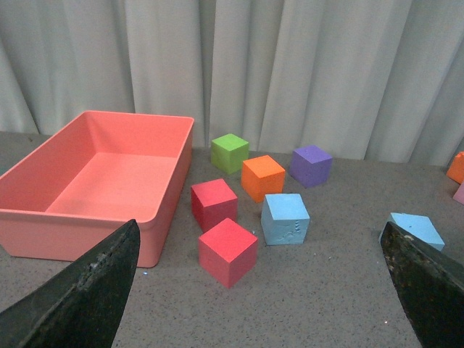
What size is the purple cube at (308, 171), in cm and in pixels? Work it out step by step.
Actual span ≈ 9.2 cm
Endpoints: (305, 186), (315, 145)
Span in the image = √((315 − 305)² + (186 − 145)²) = 42 px
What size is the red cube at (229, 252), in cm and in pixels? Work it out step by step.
Actual span ≈ 8.1 cm
Endpoints: (208, 231), (248, 271)
Span in the image = √((248 − 208)² + (271 − 231)²) = 57 px
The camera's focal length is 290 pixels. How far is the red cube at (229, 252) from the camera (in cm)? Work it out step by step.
Distance = focal length × actual span / span in the image = 290 × 8.1 / 57 = 41.2 cm
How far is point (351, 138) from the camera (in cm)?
68.5
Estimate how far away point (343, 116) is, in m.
0.65
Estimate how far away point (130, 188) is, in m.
0.57
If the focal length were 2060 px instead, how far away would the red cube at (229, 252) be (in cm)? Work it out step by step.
Distance = focal length × actual span / span in the image = 2060 × 8.1 / 57 = 292.7 cm
